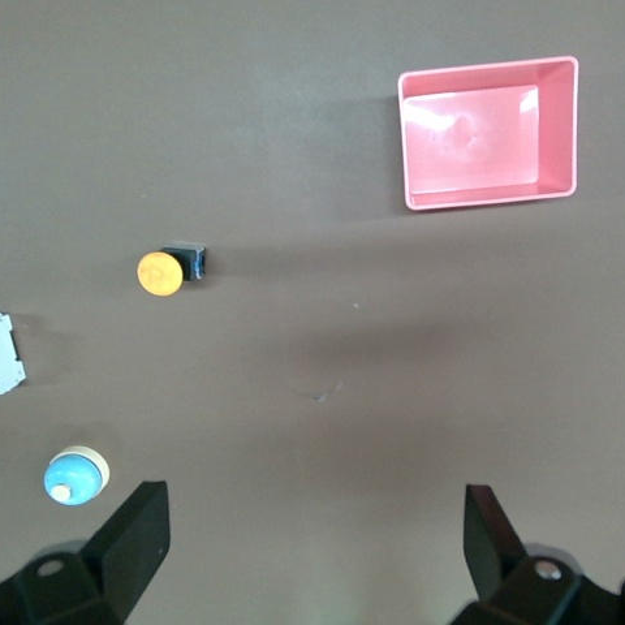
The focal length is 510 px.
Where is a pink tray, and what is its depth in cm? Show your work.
Location: (488, 130)
Endpoints: (403, 141), (575, 125)
Size in the image = √((575 − 403)² + (141 − 125)²) = 173 px
Actual size ≈ 15.1 cm
Distance from the camera = focal length × actual size / size in the image = 510 × 15.1 / 173 = 44.5 cm
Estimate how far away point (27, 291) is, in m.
0.52
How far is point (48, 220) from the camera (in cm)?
50.1
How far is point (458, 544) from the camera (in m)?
0.60
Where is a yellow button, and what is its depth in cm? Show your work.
Location: (159, 270)
Endpoints: (137, 273), (182, 273)
Size in the image = 182 − 137 = 45 px
Actual size ≈ 3.9 cm
Distance from the camera = focal length × actual size / size in the image = 510 × 3.9 / 45 = 44.2 cm
